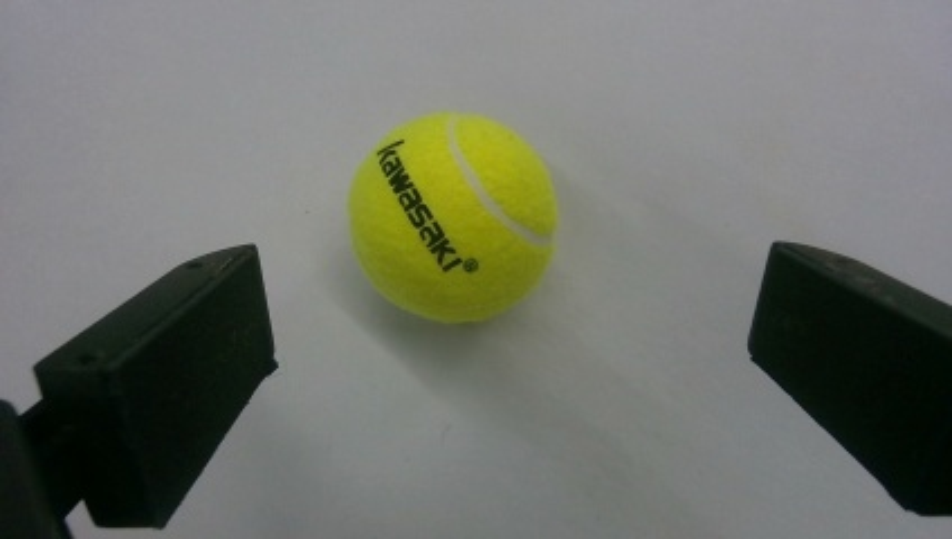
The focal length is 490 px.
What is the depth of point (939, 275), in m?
0.184
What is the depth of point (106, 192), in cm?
19.9
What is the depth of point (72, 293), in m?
0.182
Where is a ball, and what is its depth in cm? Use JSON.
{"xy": [452, 214], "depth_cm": 12.6}
